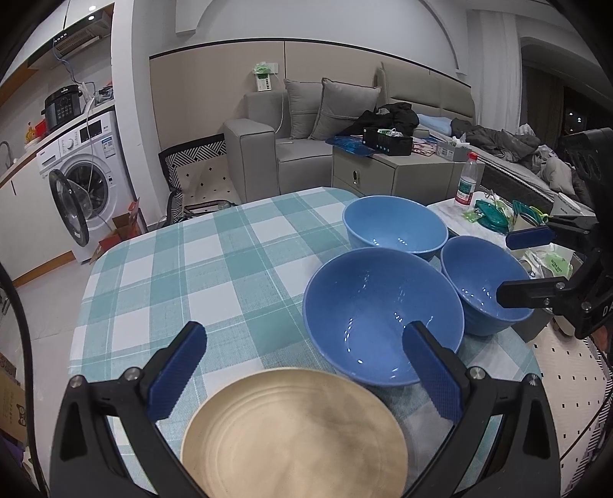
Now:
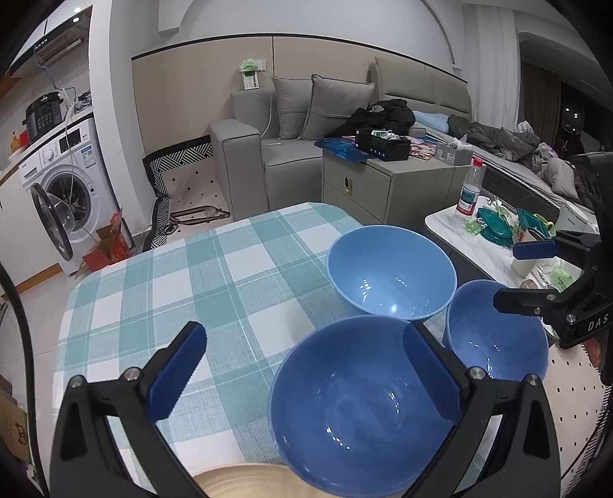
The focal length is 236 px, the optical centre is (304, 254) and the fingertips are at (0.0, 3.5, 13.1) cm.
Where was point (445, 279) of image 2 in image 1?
[440, 234]
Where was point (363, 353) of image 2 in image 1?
[372, 280]
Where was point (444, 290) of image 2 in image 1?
[439, 240]
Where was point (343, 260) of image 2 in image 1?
[356, 220]
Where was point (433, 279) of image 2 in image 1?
[431, 236]
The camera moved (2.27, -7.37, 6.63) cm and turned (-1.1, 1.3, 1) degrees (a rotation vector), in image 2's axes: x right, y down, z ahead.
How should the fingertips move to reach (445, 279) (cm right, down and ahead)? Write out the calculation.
In image 1: (440, 234)
Lens distortion: too large to triangulate
Estimated depth ≈ 26.6 cm
Right of the camera ≈ 18.3 cm
Down from the camera ≈ 3.2 cm
From the fingertips = (right, down, depth) - fingertips = (18.3, 3.2, 26.6) - (0.0, 3.5, 13.1) = (18.3, -0.3, 13.5) cm
Between the fingers? no
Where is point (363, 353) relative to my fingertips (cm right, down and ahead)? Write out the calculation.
In image 1: (372, 280)
Lens distortion: too large to triangulate
Estimated depth ≈ 22.2 cm
Right of the camera ≈ 6.0 cm
Down from the camera ≈ 10.1 cm
From the fingertips = (right, down, depth) - fingertips = (6.0, 10.1, 22.2) - (0.0, 3.5, 13.1) = (6.0, 6.6, 9.1) cm
Between the fingers? no
